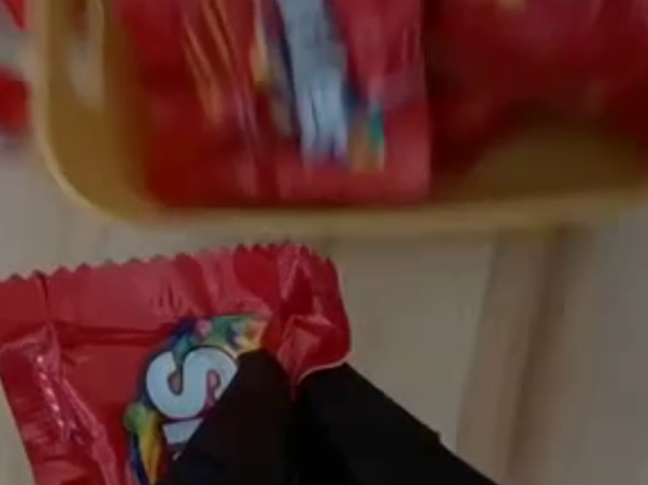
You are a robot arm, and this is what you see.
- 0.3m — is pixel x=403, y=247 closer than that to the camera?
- Yes.
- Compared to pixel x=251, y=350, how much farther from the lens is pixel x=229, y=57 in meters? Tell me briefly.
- Looks like 0.065m.
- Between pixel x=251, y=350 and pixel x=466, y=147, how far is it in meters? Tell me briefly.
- About 0.091m.
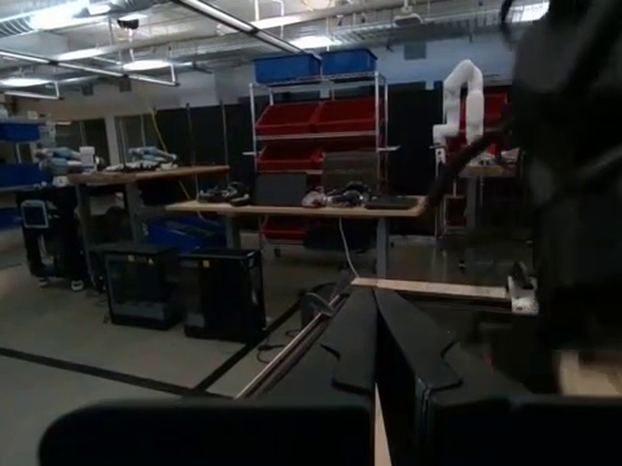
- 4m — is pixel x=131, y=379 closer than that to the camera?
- Yes.
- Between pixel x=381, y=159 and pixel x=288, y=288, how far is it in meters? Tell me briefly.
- About 1.280m.
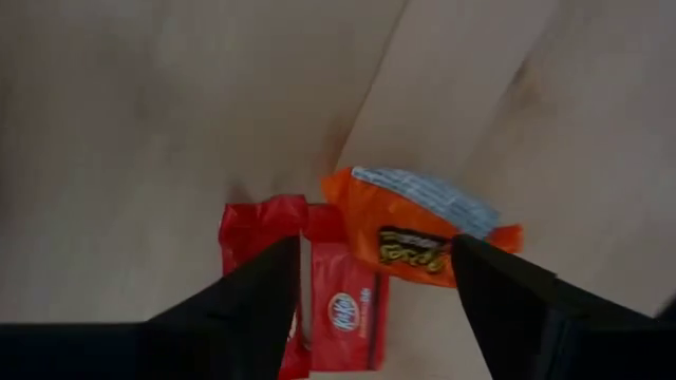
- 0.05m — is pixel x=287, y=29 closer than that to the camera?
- No.
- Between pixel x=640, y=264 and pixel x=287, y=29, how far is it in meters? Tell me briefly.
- About 0.196m.
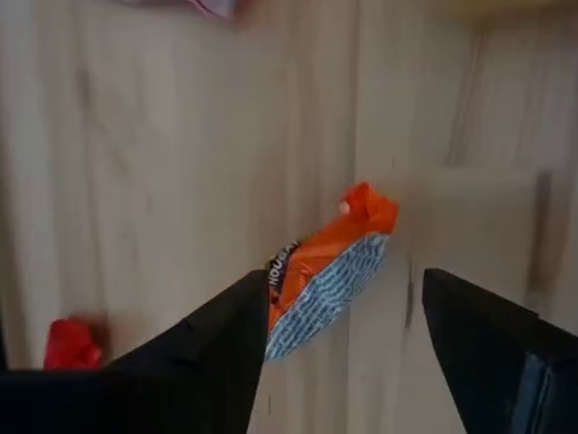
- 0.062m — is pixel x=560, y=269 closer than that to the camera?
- No.
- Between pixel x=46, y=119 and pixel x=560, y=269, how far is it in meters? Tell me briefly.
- About 0.212m.
